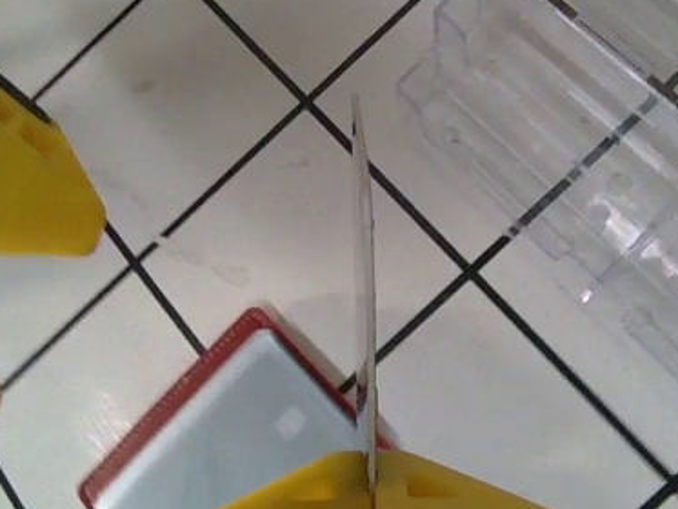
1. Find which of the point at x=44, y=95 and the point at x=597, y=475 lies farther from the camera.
the point at x=44, y=95
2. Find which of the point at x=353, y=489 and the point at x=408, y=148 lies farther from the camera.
the point at x=408, y=148
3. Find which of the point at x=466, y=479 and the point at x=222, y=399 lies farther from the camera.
the point at x=222, y=399
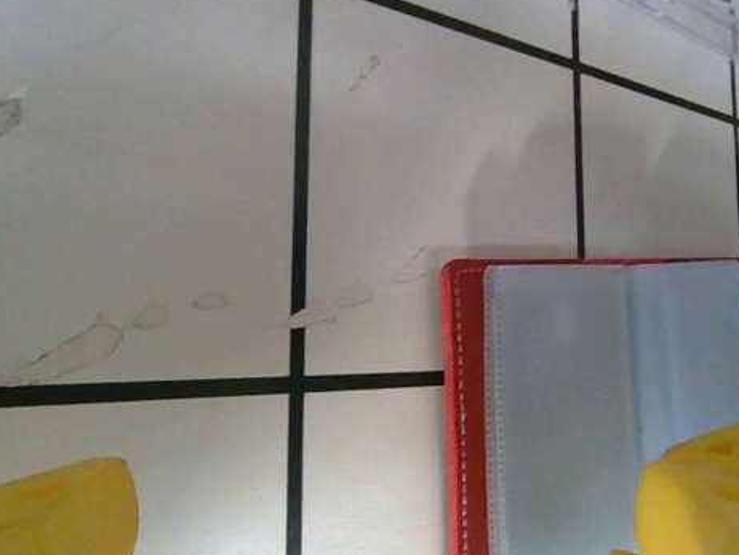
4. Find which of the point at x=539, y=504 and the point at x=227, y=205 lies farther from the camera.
the point at x=539, y=504
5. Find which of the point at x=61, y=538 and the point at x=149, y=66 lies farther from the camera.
the point at x=149, y=66
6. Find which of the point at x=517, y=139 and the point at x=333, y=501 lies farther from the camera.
the point at x=517, y=139
